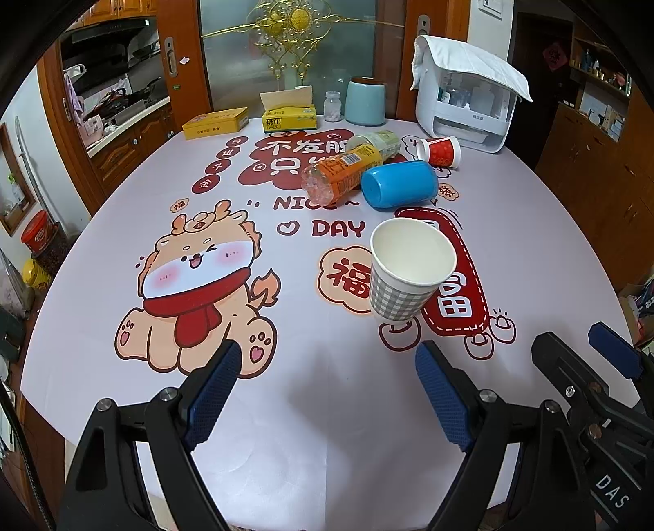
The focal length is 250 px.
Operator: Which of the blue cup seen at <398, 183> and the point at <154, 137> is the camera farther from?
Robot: the point at <154, 137>
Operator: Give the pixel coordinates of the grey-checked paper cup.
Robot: <409, 269>
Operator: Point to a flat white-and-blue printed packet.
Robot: I don't see a flat white-and-blue printed packet.
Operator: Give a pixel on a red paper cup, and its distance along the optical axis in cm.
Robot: <440, 150>, 41.0 centimetres
